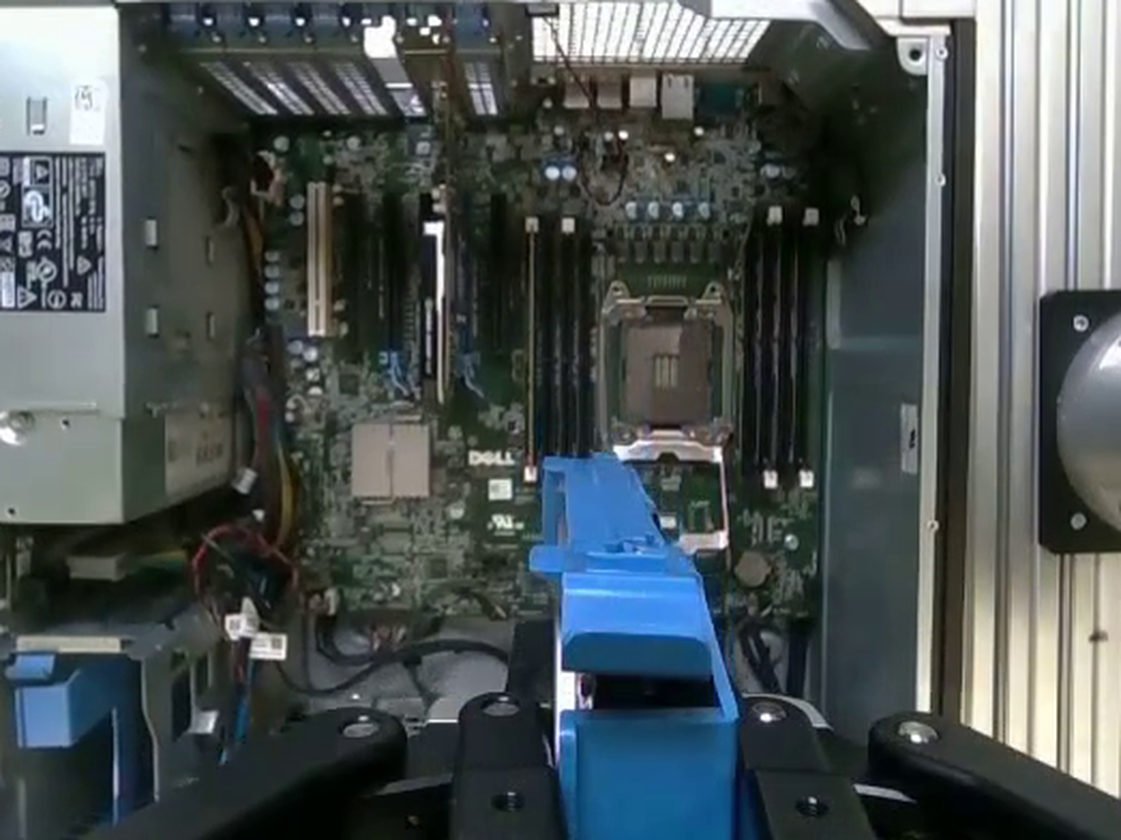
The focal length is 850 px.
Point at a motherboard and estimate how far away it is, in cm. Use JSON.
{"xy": [573, 281], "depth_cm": 49.2}
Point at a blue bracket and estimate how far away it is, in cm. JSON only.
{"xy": [650, 774], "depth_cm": 10.6}
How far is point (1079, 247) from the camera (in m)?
0.523
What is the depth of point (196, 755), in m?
0.413
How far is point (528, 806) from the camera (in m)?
0.090
